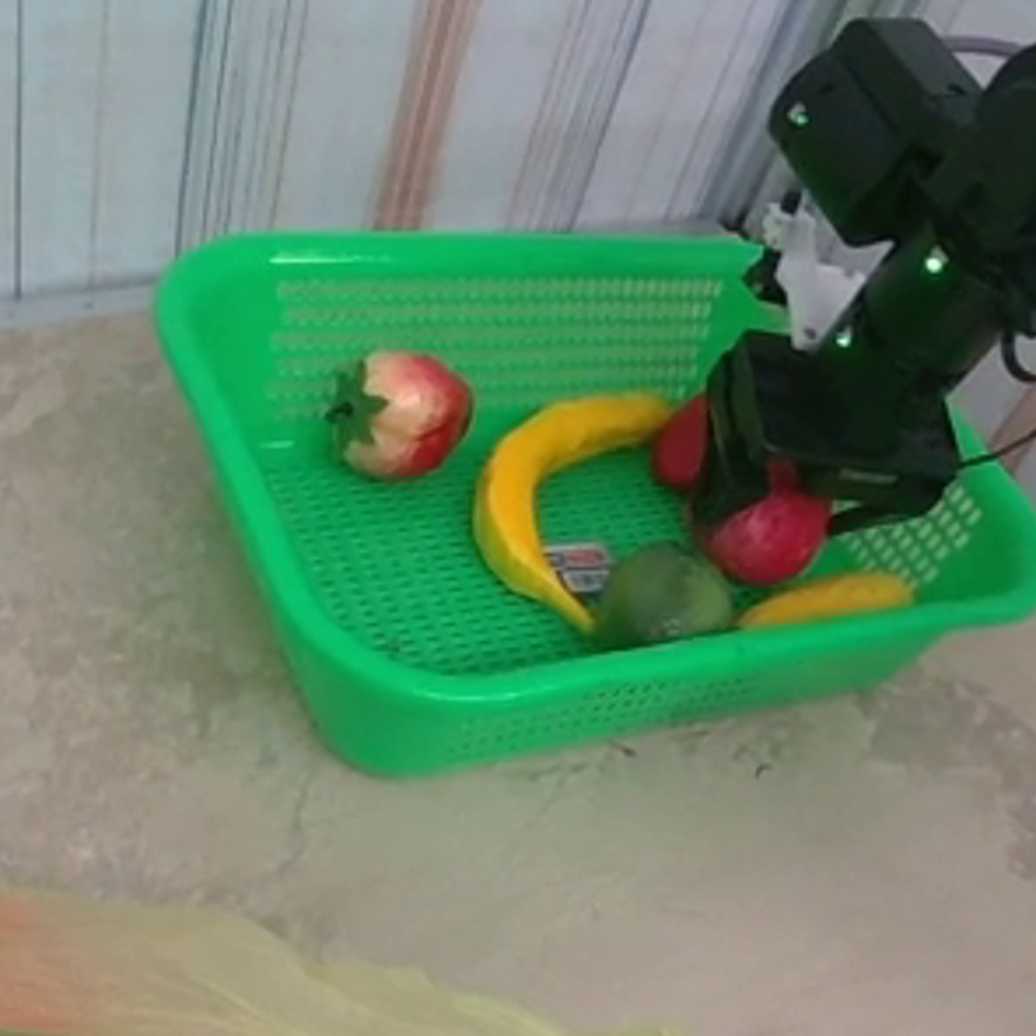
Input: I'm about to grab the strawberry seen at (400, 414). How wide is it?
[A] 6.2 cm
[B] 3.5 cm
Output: A
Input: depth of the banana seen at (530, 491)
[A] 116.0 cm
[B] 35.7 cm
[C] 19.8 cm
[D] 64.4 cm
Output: D
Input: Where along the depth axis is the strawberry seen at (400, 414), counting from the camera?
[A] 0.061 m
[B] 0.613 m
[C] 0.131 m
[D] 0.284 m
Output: B
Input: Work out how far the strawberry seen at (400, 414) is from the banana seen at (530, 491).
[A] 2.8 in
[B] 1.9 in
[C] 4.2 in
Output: A
